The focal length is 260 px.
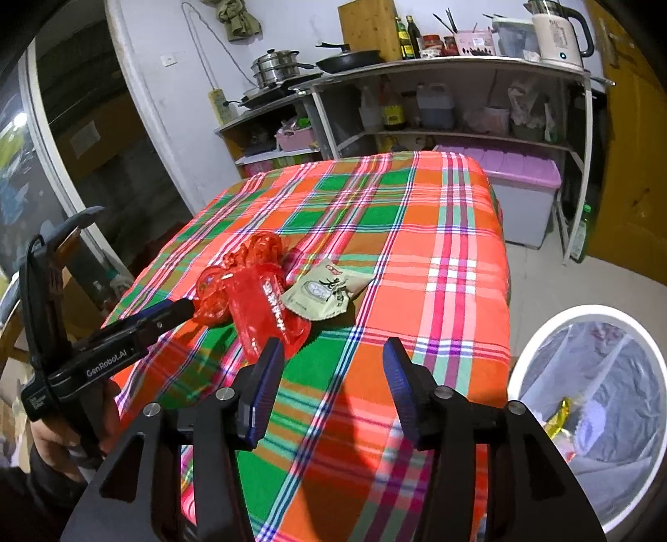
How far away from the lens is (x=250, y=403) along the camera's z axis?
0.073 metres

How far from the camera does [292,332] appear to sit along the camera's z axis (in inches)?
8.14

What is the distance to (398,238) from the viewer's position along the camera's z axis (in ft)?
0.853

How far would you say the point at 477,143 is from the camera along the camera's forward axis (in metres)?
0.868

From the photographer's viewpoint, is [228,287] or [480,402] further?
[228,287]

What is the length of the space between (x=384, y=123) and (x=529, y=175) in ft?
2.367

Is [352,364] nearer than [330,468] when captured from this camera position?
No

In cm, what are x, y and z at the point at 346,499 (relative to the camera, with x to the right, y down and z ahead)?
(0.8, 12.8, 10.9)

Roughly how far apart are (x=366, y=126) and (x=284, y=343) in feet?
3.975

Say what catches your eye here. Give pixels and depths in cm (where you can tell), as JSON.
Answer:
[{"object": "red snack wrapper", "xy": [267, 316], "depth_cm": 21.8}, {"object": "kettle", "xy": [557, 31]}, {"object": "pale green sachet", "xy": [327, 292], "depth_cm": 22.3}]

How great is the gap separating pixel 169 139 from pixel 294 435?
153.1cm

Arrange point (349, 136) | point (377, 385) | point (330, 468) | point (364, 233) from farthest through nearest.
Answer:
point (349, 136)
point (364, 233)
point (377, 385)
point (330, 468)

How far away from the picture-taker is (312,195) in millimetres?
403

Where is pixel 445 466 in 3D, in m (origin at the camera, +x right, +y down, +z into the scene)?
(0.028, 0.046, 0.046)

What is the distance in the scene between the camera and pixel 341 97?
0.969 metres

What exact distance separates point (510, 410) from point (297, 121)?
120.4cm

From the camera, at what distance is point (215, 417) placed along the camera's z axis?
6.4 centimetres

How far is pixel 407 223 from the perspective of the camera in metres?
0.277
